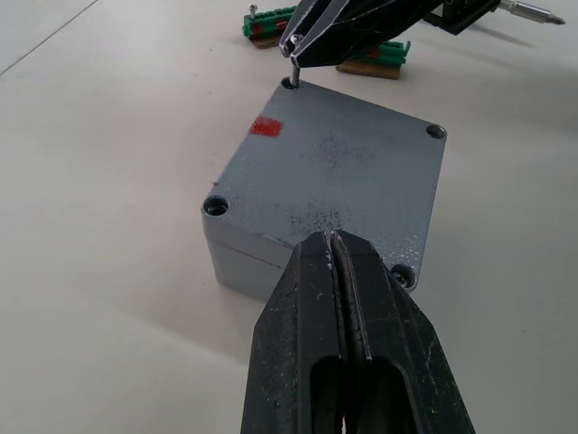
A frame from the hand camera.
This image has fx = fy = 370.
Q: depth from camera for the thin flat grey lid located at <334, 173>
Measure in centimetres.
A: Roughly 12.4 cm.
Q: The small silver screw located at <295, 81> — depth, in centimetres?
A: Roughly 14.2 cm.
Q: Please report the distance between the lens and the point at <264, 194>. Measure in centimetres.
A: Roughly 11.6 cm.
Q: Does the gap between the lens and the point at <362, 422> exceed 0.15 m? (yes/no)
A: No.
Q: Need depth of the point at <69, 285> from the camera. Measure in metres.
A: Roughly 0.144 m.
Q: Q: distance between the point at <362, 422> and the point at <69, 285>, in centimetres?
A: Roughly 12.8 cm.
